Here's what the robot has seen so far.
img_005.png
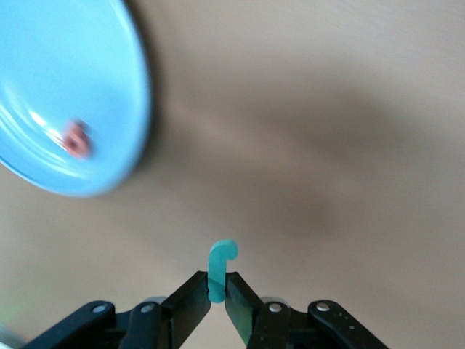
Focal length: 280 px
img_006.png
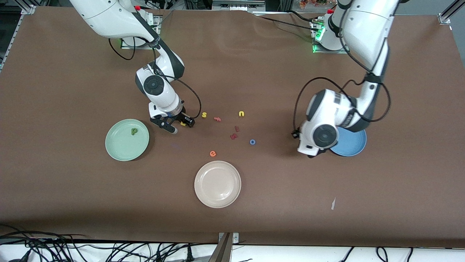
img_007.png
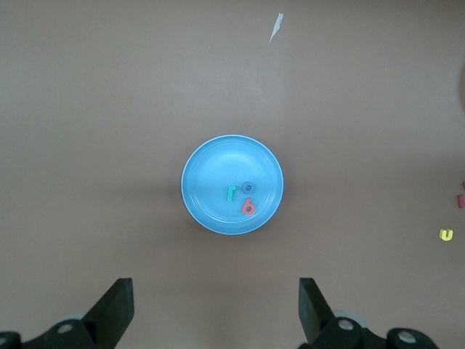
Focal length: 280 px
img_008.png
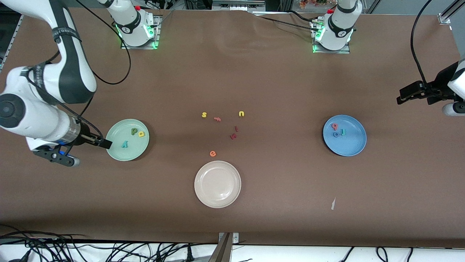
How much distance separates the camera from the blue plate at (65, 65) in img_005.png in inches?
Around 8.5 inches
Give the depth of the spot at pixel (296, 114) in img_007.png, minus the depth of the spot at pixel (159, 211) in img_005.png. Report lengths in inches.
11.7 inches
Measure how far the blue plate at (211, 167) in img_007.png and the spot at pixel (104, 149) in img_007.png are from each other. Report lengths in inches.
Around 8.3 inches
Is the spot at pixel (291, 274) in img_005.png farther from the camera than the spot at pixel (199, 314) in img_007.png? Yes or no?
No
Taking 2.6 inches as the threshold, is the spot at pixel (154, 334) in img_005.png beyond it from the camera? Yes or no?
Yes
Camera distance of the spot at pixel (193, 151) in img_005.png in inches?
Around 8.6 inches
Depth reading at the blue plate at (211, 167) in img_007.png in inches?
Around 22.0 inches
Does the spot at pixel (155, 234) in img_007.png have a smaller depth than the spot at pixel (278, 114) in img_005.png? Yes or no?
No
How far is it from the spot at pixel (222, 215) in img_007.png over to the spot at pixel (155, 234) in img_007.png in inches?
Around 5.7 inches
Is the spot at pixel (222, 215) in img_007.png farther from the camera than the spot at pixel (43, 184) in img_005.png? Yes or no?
Yes
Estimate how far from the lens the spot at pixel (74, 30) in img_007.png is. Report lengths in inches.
Around 20.1 inches
